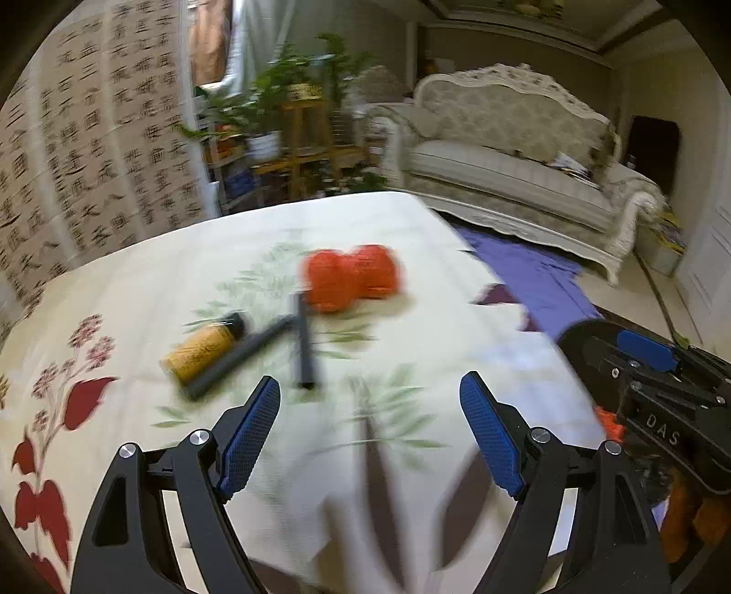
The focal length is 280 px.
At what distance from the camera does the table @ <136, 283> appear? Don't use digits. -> Twenty-five centimetres.
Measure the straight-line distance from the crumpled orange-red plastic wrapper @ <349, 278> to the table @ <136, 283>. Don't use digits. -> Twenty-seven centimetres.
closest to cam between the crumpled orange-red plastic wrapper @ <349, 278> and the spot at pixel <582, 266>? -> The crumpled orange-red plastic wrapper @ <349, 278>.
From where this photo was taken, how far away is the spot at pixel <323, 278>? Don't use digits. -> Nineteen centimetres.
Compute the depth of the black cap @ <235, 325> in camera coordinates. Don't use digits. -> Nineteen centimetres.
